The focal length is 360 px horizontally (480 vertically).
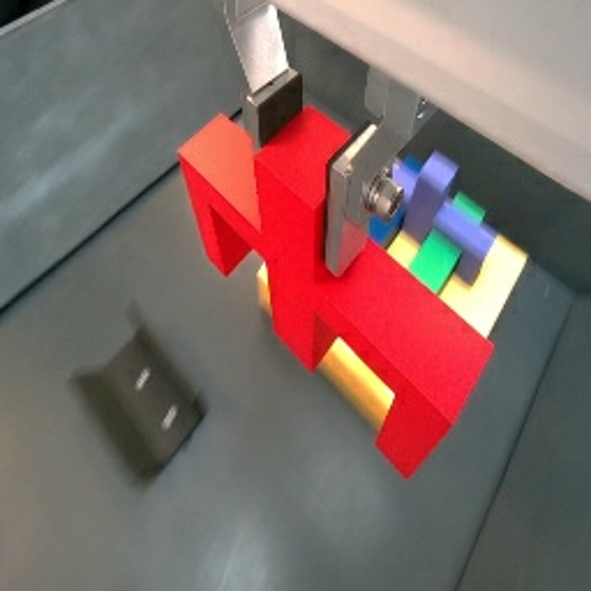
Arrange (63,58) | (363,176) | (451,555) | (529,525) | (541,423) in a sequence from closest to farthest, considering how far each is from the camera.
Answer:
1. (363,176)
2. (529,525)
3. (451,555)
4. (541,423)
5. (63,58)

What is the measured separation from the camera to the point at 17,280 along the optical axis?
1.509 ft

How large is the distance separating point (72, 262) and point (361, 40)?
20.31 inches

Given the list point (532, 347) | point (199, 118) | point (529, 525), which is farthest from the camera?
point (199, 118)

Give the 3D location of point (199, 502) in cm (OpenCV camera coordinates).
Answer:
(-9.2, 16.0, 36.9)

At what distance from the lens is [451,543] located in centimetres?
35.6

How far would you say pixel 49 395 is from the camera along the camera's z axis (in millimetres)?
412

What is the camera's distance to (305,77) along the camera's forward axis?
25.06 inches

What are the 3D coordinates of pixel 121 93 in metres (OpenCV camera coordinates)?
(-0.242, -0.219, 0.516)

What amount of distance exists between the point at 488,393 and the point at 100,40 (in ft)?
2.022

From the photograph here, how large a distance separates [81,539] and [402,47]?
1.391ft

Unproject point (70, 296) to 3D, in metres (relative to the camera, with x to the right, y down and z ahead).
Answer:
(-0.285, 0.001, 0.467)

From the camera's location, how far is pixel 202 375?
0.425m

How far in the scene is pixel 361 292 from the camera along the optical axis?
14.8cm

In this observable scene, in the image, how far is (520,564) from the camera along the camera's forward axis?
316 mm

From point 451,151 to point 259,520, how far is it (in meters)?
0.447

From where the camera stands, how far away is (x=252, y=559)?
0.349 meters

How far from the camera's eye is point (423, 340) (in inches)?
5.43

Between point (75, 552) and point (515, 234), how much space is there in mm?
601

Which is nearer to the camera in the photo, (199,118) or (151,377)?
(151,377)

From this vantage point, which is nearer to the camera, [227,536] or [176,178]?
[227,536]

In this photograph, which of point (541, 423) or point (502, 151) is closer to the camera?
point (541, 423)

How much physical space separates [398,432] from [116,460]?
33.6cm
